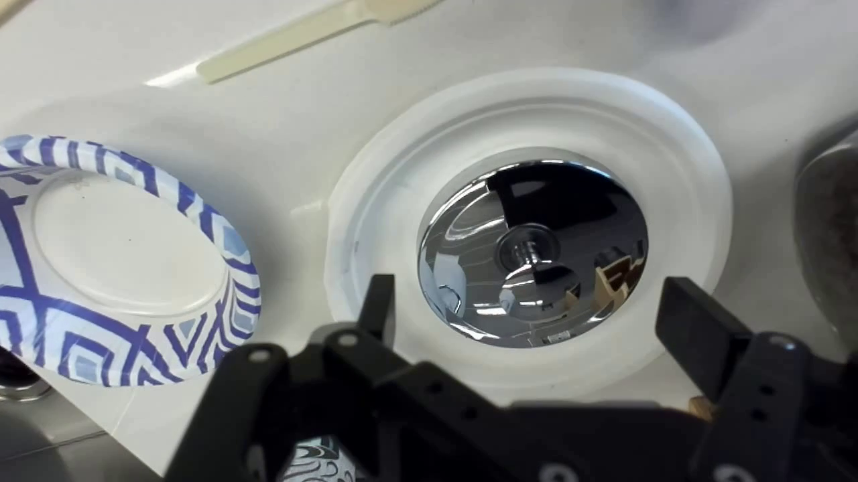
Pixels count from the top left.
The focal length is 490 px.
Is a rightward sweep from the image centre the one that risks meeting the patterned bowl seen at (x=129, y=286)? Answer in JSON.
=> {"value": "no"}
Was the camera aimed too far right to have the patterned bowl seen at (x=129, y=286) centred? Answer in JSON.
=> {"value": "yes"}
